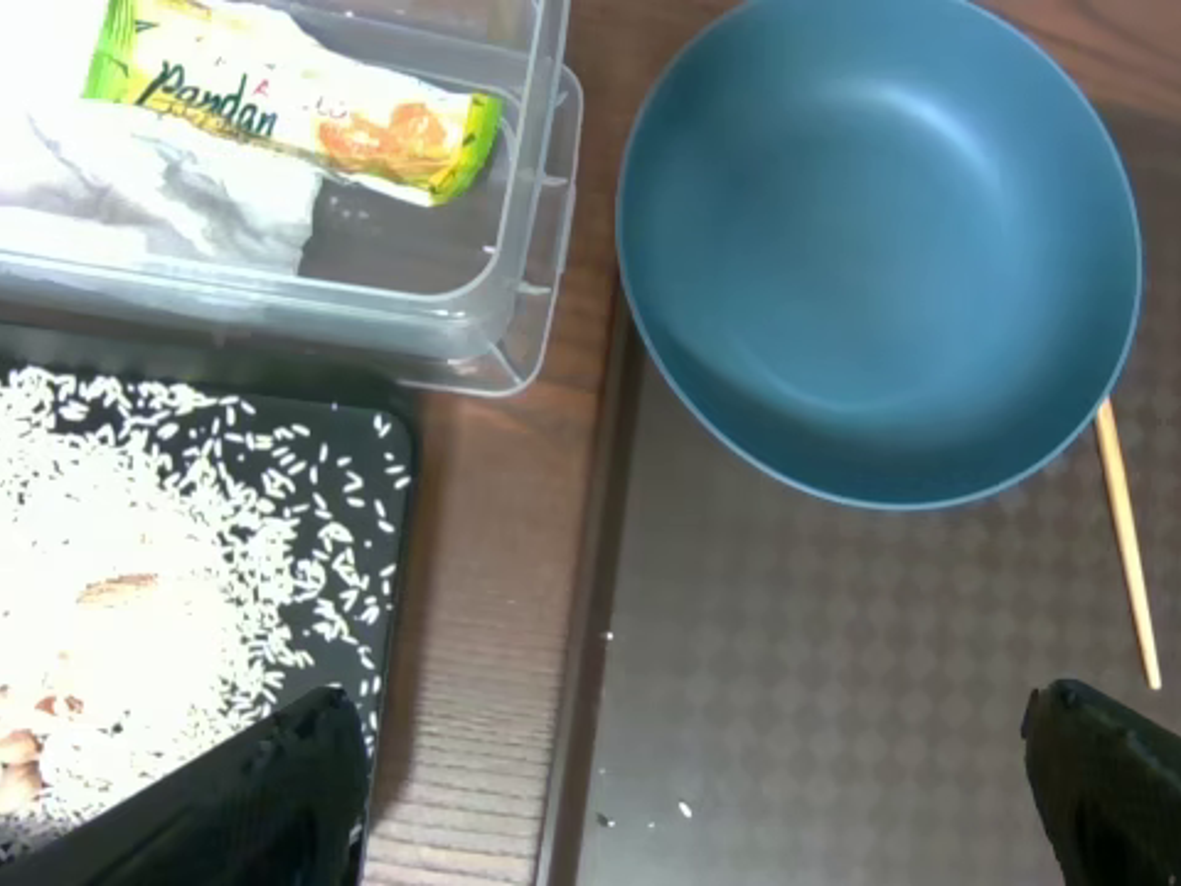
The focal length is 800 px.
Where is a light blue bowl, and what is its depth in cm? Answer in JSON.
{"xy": [884, 249], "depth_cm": 34.1}
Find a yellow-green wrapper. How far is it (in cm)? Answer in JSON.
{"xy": [217, 62], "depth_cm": 28.7}
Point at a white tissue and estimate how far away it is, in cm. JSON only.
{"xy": [79, 180], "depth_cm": 26.9}
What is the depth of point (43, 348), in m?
0.29
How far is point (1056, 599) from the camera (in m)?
0.34
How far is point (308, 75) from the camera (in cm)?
29.3
